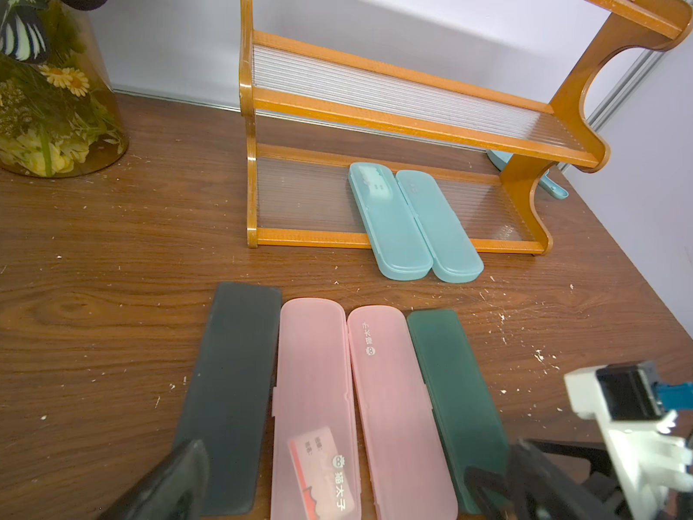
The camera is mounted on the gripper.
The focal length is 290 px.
Could you check if the surface at <461, 125> is closer to the camera than 30 inches?

Yes

Let me know the depth of the surface at <633, 491>. (Unit: inches) Round it. Reply in plain English.

The surface at <633, 491> is at a depth of 6 inches.

Depth comparison between the surface at <177, 320> and the surface at <284, 476>: which is farther? Reply in plain English.

Depth comparison of the surface at <177, 320> and the surface at <284, 476>: the farther is the surface at <177, 320>.

Taking the surface at <340, 263> as the reference, how far behind it is the surface at <186, 127> in depth? (Unit: inches) Round it. Reply in plain English.

The difference in camera distance, the surface at <186, 127> minus the surface at <340, 263>, is 4 inches.

I need the actual distance from the surface at <461, 125> to the surface at <186, 127>, not the on-screen one. (Unit: inches) Round it. Reply in plain English.

The actual distance between the surface at <461, 125> and the surface at <186, 127> is close to 16 inches.

Estimate depth: the surface at <341, 405>. (Unit: inches) Round it. Reply in plain English.

The distance from the camera to the surface at <341, 405> is 11 inches.

distance from the surface at <633, 491> to the surface at <341, 405>? (Unit: inches) Round it. Reply in plain English.

The segment joining the surface at <633, 491> and the surface at <341, 405> has a length of 9 inches.

